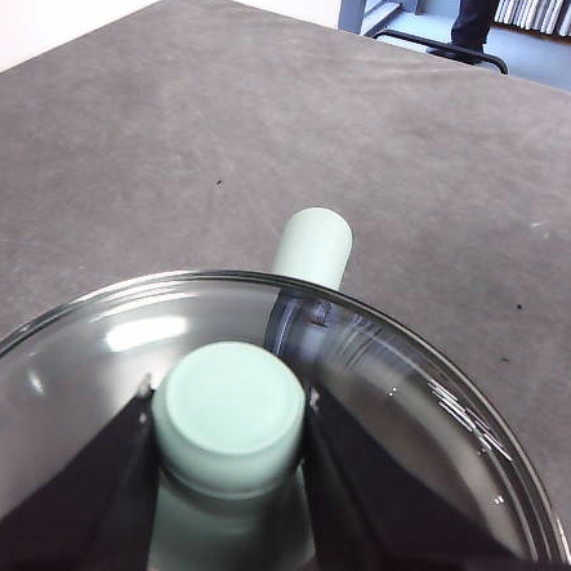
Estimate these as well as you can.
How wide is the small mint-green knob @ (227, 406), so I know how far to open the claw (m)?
0.026 meters
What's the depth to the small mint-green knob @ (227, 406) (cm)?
10.3 centimeters
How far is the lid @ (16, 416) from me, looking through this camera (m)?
0.159 meters
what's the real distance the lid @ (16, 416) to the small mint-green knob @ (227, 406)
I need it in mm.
82 millimeters
